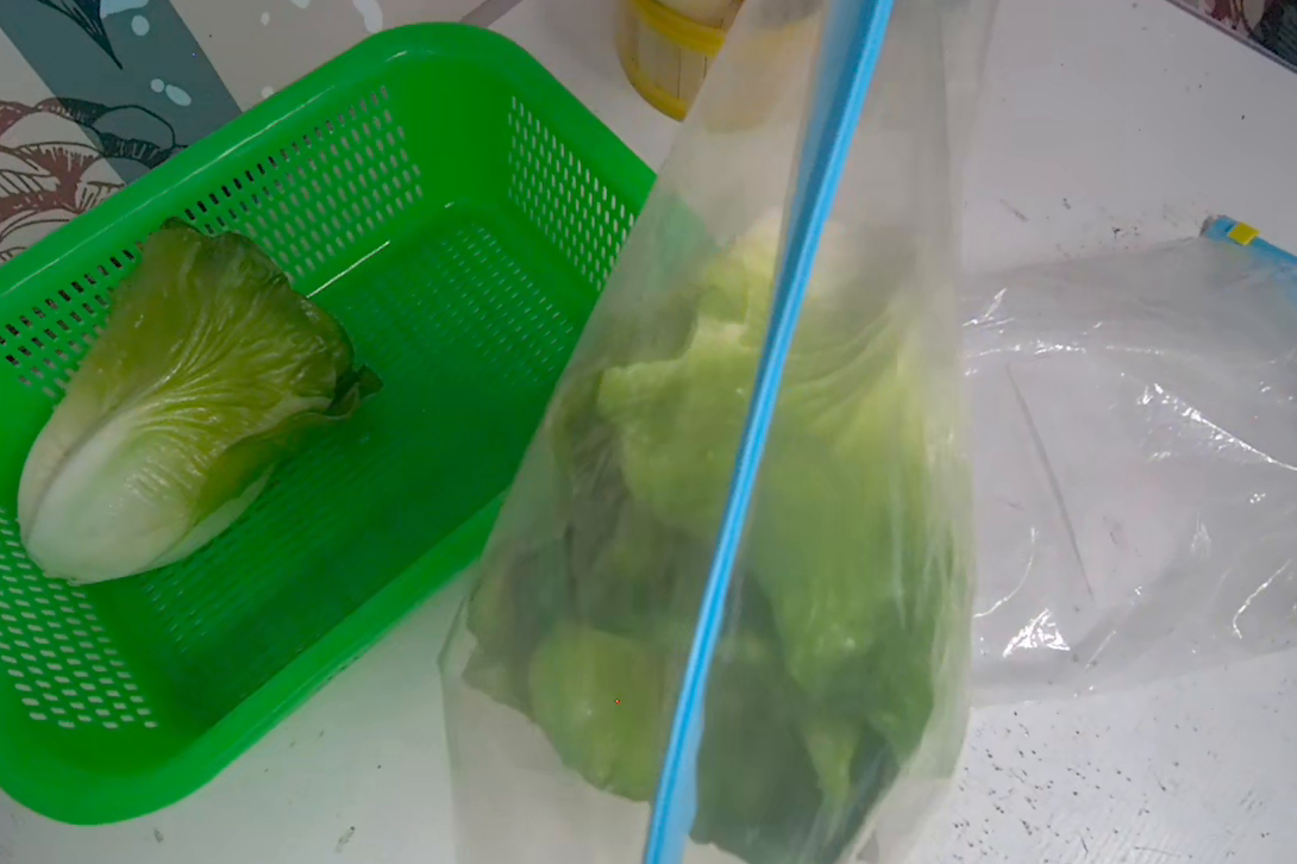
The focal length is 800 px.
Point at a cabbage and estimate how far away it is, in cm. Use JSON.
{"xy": [214, 373], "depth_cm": 37.9}
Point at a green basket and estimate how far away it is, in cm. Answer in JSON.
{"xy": [428, 180], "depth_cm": 49.9}
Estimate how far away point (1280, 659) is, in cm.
40.8
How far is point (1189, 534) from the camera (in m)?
0.432
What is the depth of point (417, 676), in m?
0.417
